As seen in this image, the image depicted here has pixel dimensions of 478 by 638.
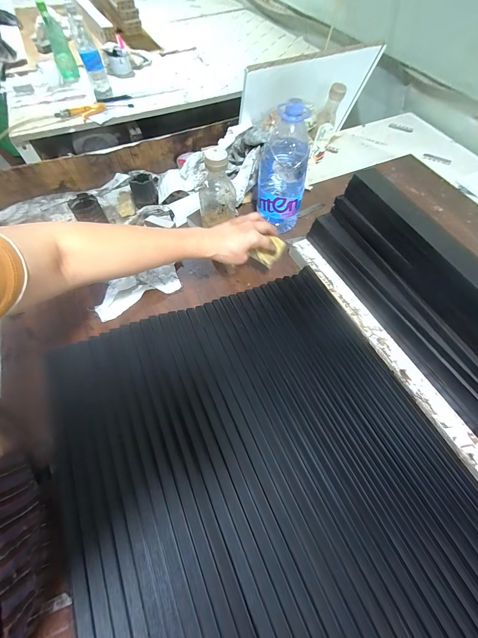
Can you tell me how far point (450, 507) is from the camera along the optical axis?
1.109ft

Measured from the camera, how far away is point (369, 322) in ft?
1.520

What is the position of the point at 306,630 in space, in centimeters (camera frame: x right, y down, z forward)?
(7.8, 35.8, 28.8)

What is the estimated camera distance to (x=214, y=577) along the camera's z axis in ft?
0.997

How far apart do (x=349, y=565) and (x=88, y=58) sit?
1.541 m

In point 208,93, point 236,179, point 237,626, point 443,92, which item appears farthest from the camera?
point 208,93

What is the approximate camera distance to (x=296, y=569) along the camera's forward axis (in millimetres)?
316

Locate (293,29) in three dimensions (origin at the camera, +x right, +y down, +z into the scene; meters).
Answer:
(0.261, -1.388, 1.204)

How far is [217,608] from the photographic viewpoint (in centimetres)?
28.8

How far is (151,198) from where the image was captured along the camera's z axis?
0.665 meters

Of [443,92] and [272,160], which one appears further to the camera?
[443,92]

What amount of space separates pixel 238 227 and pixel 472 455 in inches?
19.42

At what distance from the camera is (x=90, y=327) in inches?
19.59

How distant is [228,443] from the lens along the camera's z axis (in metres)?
0.402

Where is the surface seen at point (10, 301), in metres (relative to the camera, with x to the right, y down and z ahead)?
(-0.211, -0.016, 0.232)

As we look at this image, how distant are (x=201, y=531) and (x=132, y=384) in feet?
0.803

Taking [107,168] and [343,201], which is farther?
[107,168]

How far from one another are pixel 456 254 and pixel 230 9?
1976 millimetres

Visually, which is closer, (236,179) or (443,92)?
(236,179)

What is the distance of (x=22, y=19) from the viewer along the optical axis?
1369 mm

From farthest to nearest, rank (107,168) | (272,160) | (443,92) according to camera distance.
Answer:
(443,92), (107,168), (272,160)

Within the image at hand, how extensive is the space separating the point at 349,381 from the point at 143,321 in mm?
377

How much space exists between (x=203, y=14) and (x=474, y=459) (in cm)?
221.7
